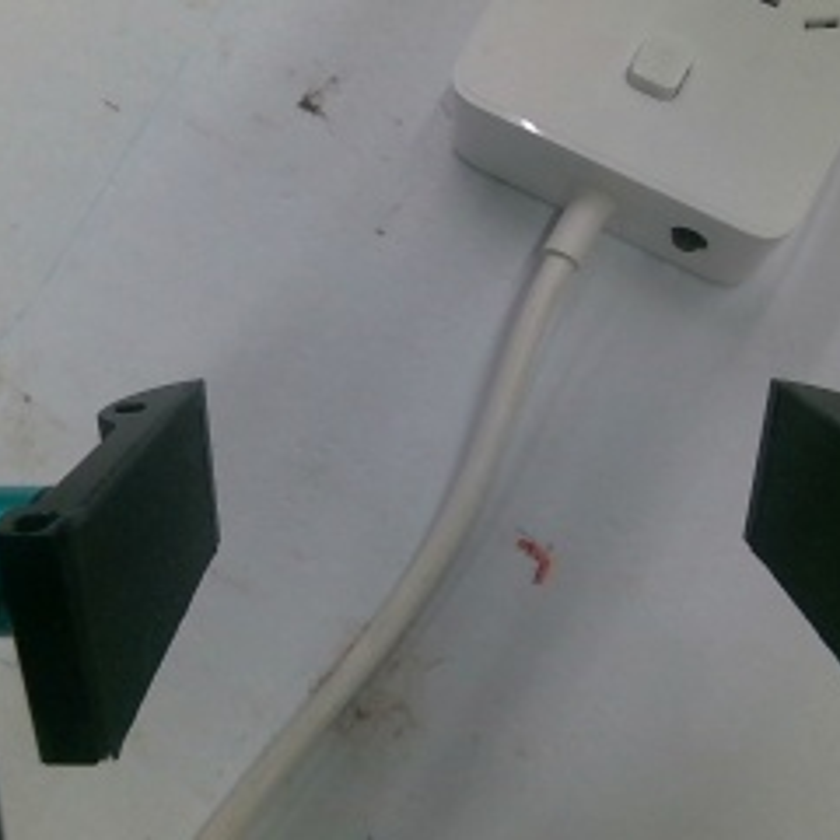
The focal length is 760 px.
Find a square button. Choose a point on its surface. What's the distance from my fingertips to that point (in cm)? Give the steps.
Where the fingertips would meet: at (481, 470), depth ≈ 11.4 cm
Square button: at (656, 71), depth ≈ 16.8 cm
Forward = object depth - fingertip depth = 16.8 - 11.4 = 5.4 cm
Right of the fingertips ≈ 4.4 cm
Down from the fingertips ≈ -8.5 cm
Total distance = sqrt(forward^2 + right^2 + down^2) = sqrt(5.4^2 + 4.4^2 + (-8.5)^2) = 11.0 cm
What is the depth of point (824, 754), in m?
0.17
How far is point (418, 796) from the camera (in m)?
0.18
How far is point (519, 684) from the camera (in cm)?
17.9
